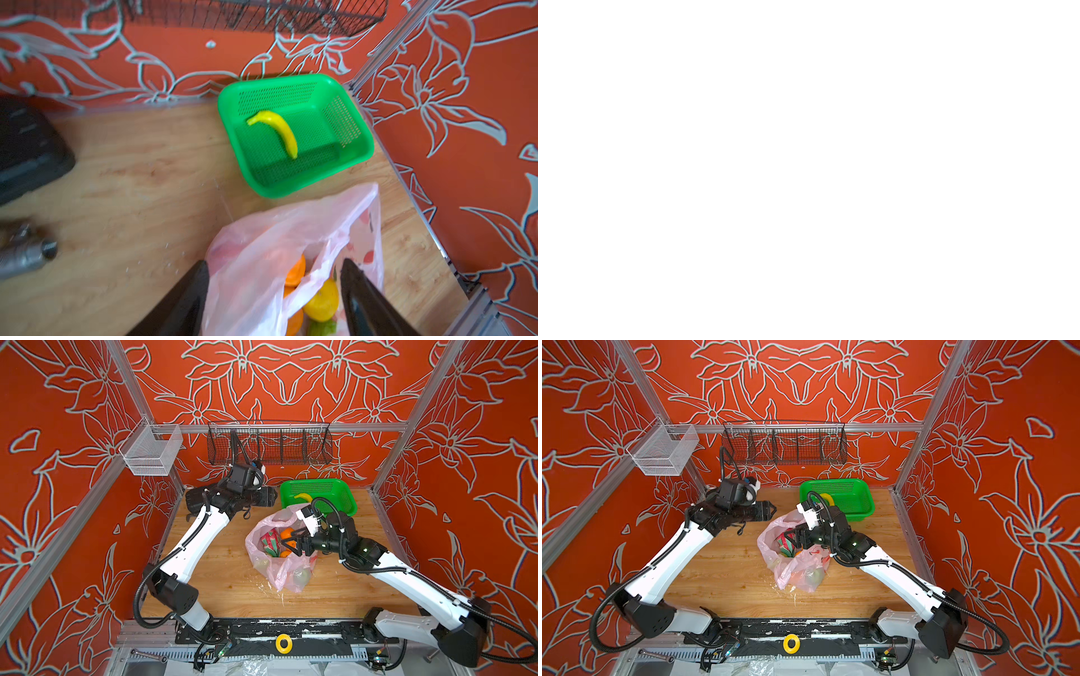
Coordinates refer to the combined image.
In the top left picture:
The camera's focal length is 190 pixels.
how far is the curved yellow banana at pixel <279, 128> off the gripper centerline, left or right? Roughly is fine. 22 mm to the right.
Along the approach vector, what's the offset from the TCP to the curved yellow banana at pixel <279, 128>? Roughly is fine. 431 mm.
